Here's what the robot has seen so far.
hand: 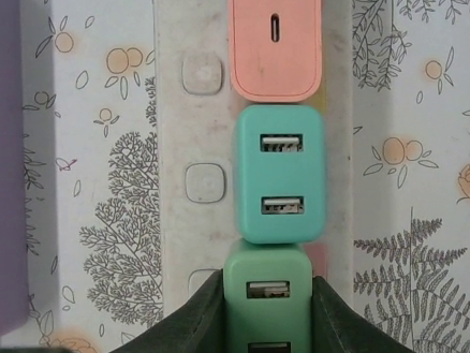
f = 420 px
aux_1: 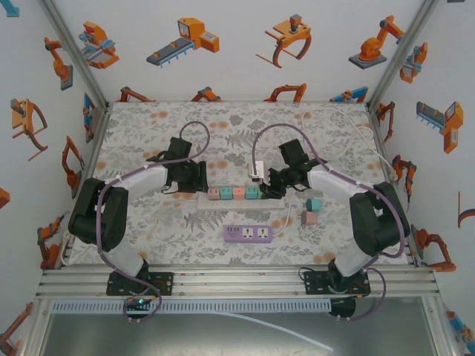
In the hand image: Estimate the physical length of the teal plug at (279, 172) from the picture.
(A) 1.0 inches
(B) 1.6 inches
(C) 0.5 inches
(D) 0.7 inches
(B) 1.6 inches
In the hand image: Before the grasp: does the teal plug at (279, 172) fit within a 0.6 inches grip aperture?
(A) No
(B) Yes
(A) No
